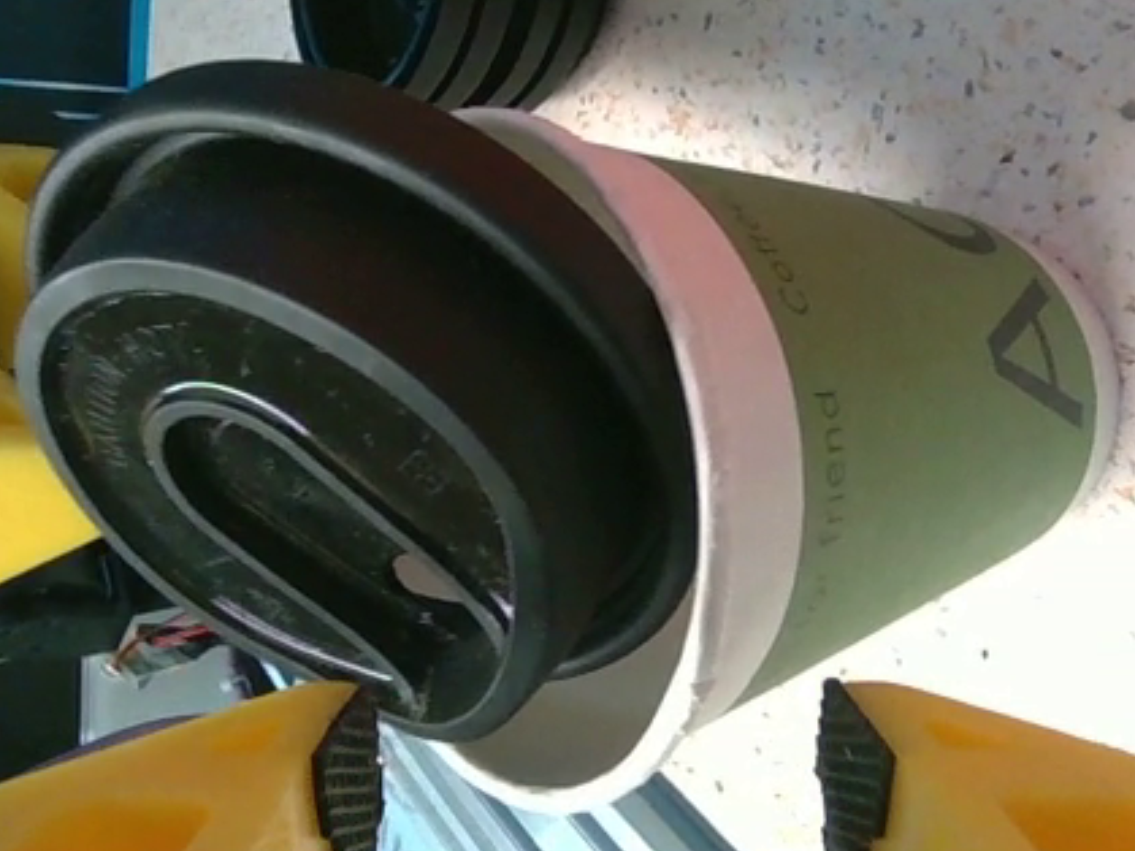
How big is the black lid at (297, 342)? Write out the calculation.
Physical span ≈ 8.4 cm
Edges: (52, 168), (673, 609)
Span in pixels = sqrt((673 - 52)^2 + (609 - 168)^2) = 762 px
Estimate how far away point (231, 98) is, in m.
0.101
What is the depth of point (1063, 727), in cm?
19.0
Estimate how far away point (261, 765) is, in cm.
7.4
